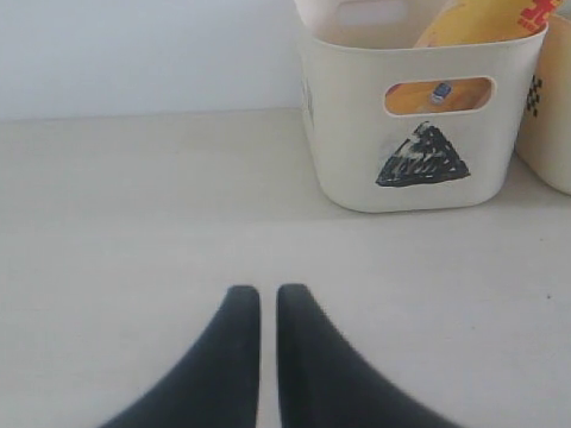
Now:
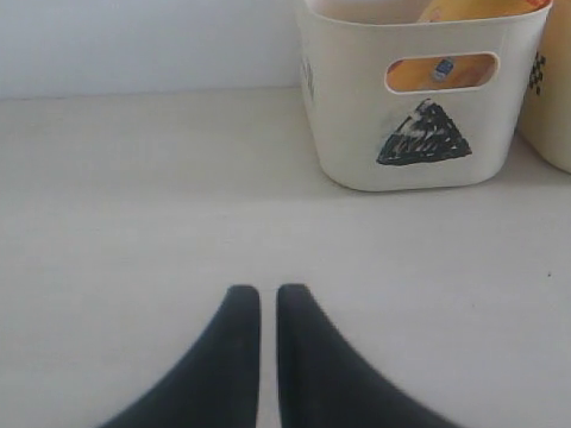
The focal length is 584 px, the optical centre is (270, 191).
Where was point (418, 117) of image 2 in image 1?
[416, 139]
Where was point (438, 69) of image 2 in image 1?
[436, 92]
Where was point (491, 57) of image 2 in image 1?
[488, 81]
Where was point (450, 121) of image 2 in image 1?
[448, 144]
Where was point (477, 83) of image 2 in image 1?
[475, 106]
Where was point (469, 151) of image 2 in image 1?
[467, 173]
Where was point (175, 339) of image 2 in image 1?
[175, 361]
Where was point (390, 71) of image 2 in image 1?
[389, 95]
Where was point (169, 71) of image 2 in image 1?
[171, 94]
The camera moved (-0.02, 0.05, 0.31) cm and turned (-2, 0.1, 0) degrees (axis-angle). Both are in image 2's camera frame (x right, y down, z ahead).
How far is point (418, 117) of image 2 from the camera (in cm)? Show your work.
Same point in image 1: (416, 139)
Lens distortion: small
Without the rotation = (416, 139) rotated by (2, -0.1, 0) degrees = (415, 118)
Shift in x = 415 − 418 = -3 px, too small to triangulate
Estimated depth ≈ 43.3 cm
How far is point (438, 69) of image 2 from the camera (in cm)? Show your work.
Same point in image 1: (436, 92)
Lens distortion: small
Without the rotation = (436, 92) rotated by (2, -0.1, 0) degrees = (436, 71)
Shift in x = 436 − 438 = -2 px, too small to triangulate
Estimated depth ≈ 43.0 cm
